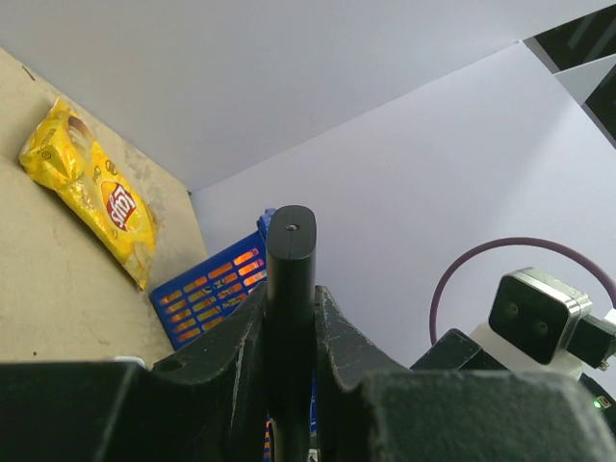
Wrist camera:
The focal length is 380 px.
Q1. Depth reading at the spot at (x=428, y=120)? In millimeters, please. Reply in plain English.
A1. Its depth is about 918 mm.

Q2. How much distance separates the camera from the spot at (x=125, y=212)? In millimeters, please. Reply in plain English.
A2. Maybe 542 mm.

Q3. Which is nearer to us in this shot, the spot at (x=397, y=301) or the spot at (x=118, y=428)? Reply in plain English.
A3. It's the spot at (x=118, y=428).

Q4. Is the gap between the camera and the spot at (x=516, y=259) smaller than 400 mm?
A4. no

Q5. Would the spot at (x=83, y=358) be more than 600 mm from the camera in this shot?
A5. no

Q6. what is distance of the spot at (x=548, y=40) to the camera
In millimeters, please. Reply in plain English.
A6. The depth is 2714 mm.

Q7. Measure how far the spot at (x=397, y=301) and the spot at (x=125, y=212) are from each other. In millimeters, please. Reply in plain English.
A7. Estimated: 566 mm.

